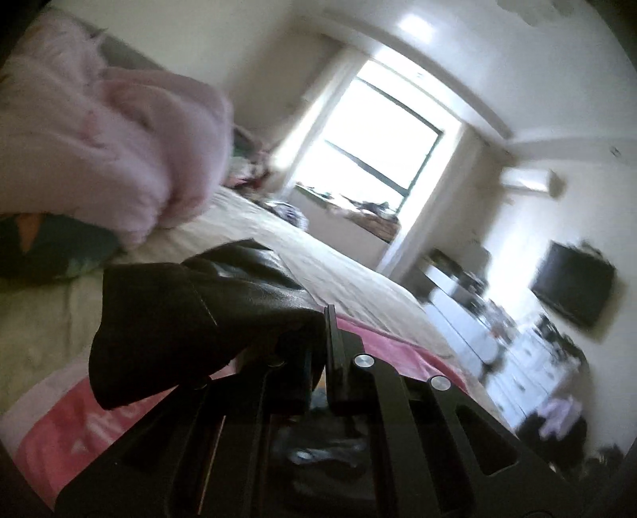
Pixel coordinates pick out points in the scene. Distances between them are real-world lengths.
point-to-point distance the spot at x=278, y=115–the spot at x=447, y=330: 286 cm
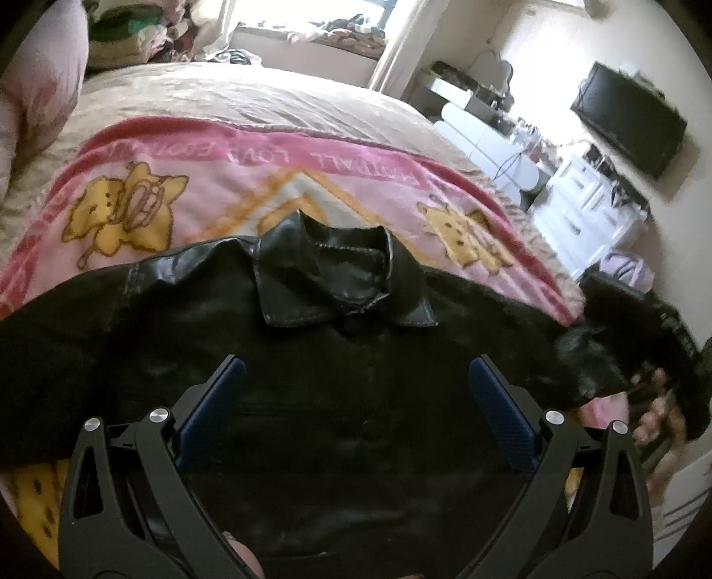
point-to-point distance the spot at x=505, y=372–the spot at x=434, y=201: 37 cm
